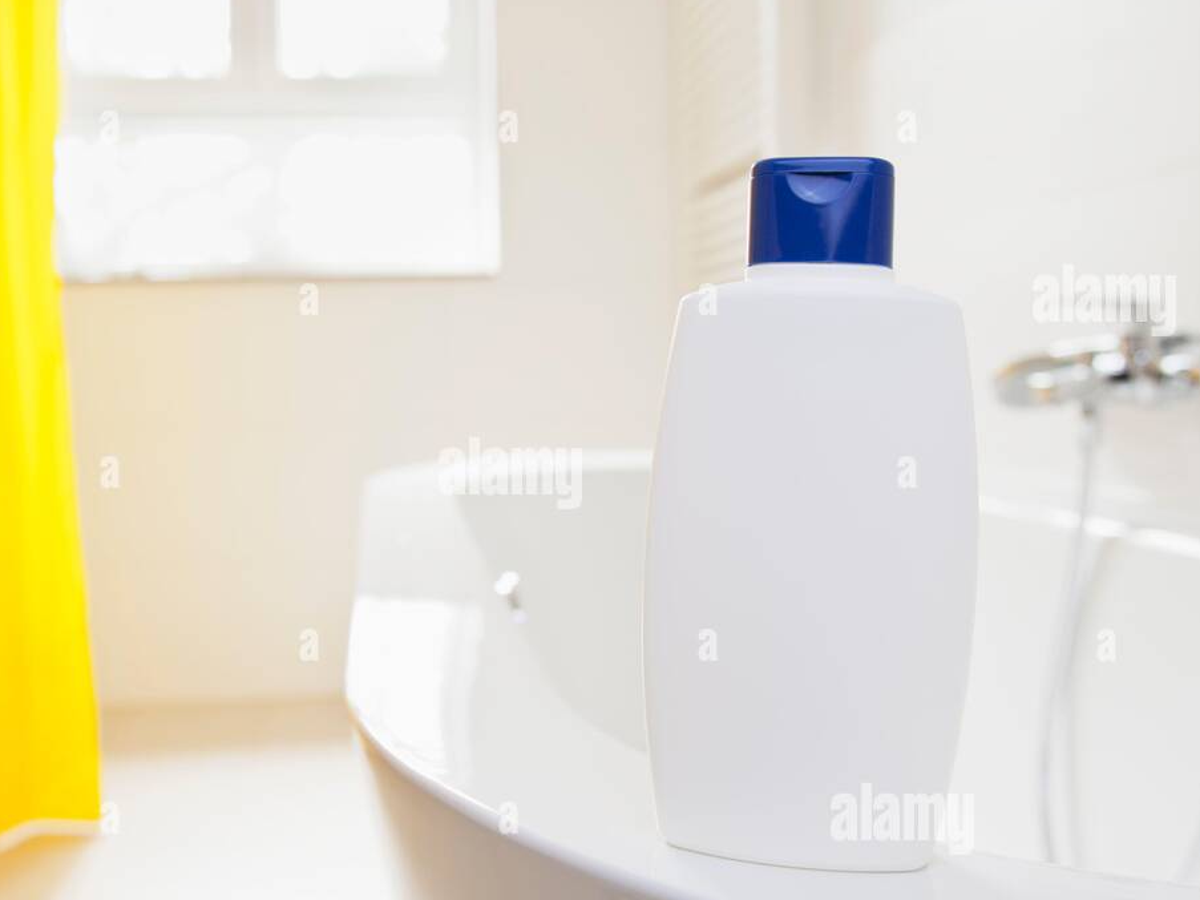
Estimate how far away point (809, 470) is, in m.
0.440
